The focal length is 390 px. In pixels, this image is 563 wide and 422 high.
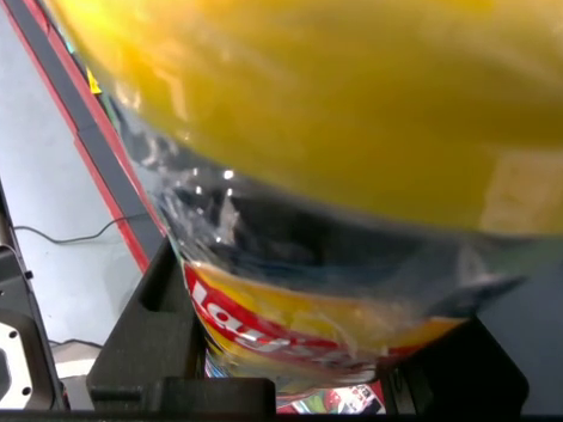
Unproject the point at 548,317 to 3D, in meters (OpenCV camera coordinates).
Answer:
(0.176, 0.071, 0.276)

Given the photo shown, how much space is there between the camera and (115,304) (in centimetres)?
113.1

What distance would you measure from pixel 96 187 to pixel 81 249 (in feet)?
0.750

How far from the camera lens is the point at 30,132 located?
1418mm

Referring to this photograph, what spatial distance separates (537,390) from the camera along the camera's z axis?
0.807ft

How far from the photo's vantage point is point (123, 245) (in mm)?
1212

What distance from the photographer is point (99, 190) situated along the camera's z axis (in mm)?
1292

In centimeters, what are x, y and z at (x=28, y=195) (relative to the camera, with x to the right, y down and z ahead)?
(-87.0, -5.3, 128.8)

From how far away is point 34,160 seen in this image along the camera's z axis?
1357 mm

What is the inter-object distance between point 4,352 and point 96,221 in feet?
3.155

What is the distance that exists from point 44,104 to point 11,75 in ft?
0.797

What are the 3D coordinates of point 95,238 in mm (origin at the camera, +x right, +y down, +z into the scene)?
(-598, 89, 1223)

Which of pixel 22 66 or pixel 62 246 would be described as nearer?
pixel 62 246

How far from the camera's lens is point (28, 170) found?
1.336 meters

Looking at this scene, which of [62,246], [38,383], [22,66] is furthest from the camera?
[22,66]

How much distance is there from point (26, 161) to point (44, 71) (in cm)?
42.7

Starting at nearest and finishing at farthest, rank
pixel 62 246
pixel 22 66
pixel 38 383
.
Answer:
pixel 38 383 < pixel 62 246 < pixel 22 66

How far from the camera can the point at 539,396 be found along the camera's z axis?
0.800ft

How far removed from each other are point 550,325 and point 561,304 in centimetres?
2.2

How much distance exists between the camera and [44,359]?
14.39 inches

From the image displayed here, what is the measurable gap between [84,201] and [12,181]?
0.287 m
